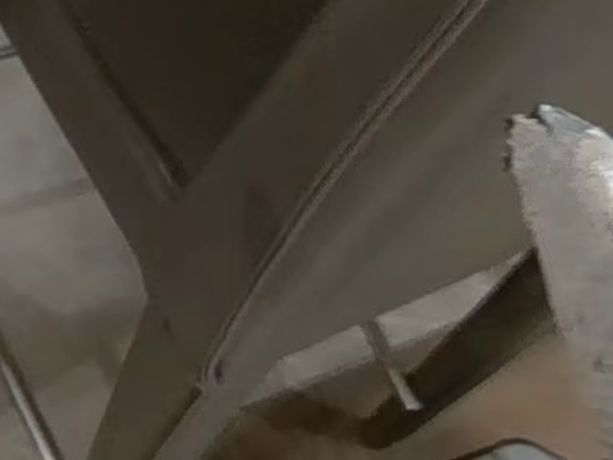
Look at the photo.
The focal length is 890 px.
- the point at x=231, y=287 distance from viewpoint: 10.0 inches
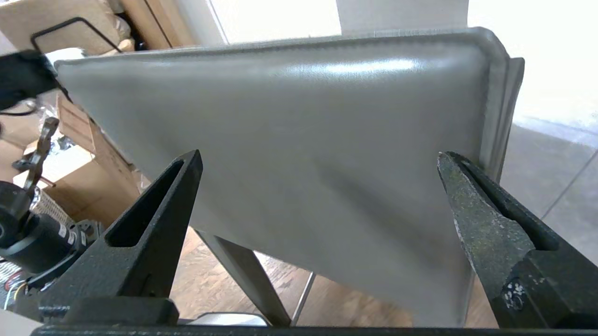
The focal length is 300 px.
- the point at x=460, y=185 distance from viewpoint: 4.0 inches
